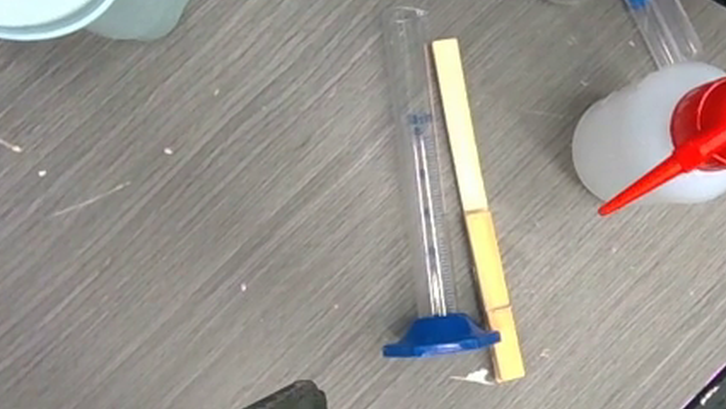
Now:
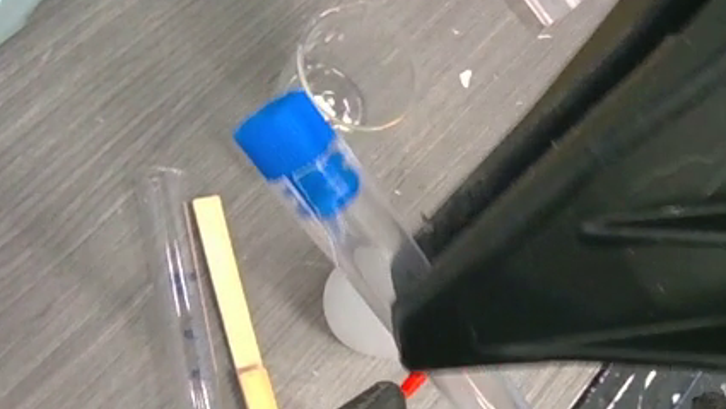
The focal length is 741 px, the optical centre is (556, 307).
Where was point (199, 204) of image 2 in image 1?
[438, 46]
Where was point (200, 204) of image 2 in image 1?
[439, 46]
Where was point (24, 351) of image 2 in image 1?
[288, 178]
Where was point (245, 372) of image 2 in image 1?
[472, 214]
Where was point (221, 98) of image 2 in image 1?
out of view
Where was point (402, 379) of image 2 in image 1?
[621, 239]
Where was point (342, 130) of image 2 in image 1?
out of view
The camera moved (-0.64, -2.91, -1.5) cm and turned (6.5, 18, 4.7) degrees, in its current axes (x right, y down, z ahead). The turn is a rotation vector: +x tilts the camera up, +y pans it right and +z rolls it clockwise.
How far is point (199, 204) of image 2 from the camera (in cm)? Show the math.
Same point in image 1: (438, 46)
Lens distortion: small
With the camera's turn undone = (438, 46) rotated by (-6.5, -18, -4.7) degrees = (166, 136)
Shift in y = 136 - 204 = -68 px
Pixels from centre = 136 - 307 = -171 px
Depth = (focal length * move down - pixels from centre * move ahead) / shift = (741 * (-2.91) - (-171) * (-1.5)) / (-68) = (-2156.31 - 256.5) / (-68) = -2412.81 / (-68) = 35.5 cm
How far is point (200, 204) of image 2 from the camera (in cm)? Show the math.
Same point in image 1: (439, 46)
Lens distortion: small
With the camera's turn undone = (439, 46) rotated by (-6.5, -18, -4.7) degrees = (168, 136)
Shift in y = 136 - 204 = -68 px
Pixels from centre = 136 - 307 = -171 px
Depth = (focal length * move down - pixels from centre * move ahead) / shift = (741 * (-2.91) - (-171) * (-1.5)) / (-68) = (-2156.31 - 256.5) / (-68) = -2412.81 / (-68) = 35.5 cm
